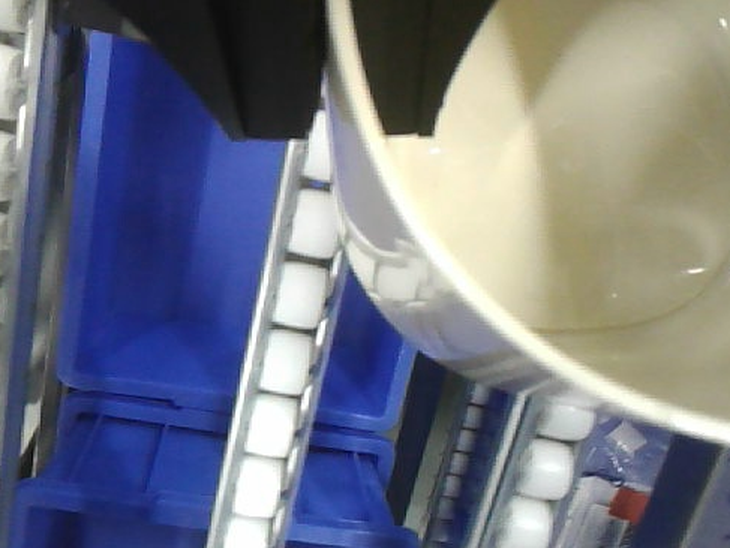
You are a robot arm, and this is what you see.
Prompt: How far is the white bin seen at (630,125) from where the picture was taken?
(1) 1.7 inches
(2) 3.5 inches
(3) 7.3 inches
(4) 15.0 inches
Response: (3) 7.3 inches

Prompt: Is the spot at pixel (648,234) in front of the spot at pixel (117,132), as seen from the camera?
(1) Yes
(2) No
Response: (1) Yes

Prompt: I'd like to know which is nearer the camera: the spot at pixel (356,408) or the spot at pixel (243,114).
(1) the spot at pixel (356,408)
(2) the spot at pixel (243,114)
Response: (2) the spot at pixel (243,114)

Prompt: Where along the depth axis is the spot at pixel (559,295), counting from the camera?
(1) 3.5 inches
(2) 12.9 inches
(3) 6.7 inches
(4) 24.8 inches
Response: (3) 6.7 inches

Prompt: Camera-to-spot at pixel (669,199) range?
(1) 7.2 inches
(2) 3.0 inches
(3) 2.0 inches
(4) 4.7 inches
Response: (1) 7.2 inches

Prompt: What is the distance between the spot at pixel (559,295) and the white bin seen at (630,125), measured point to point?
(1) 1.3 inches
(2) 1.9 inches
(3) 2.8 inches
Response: (2) 1.9 inches

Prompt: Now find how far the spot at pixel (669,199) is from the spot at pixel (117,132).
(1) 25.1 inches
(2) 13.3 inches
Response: (1) 25.1 inches

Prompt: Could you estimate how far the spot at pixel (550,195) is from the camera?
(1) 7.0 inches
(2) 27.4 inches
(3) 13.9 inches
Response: (1) 7.0 inches

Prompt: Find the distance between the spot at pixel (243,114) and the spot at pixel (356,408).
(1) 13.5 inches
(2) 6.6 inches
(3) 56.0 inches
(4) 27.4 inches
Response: (4) 27.4 inches

